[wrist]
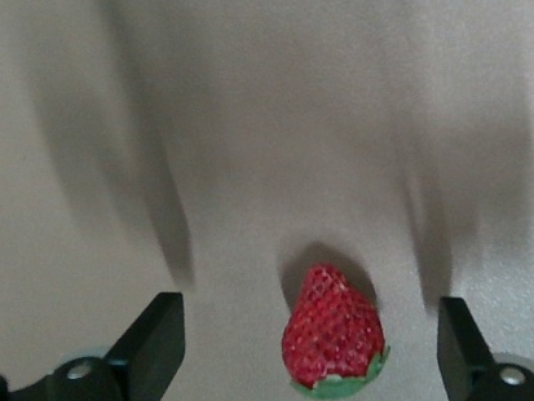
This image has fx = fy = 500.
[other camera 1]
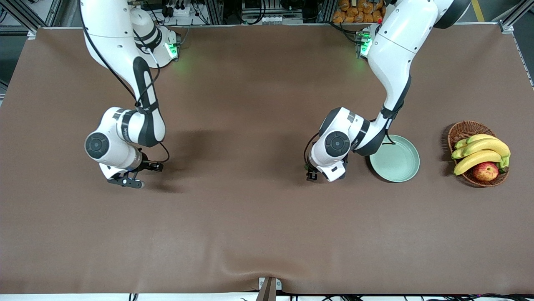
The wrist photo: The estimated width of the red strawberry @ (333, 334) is 3 centimeters.
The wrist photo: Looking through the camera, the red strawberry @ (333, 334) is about 14 centimeters away.
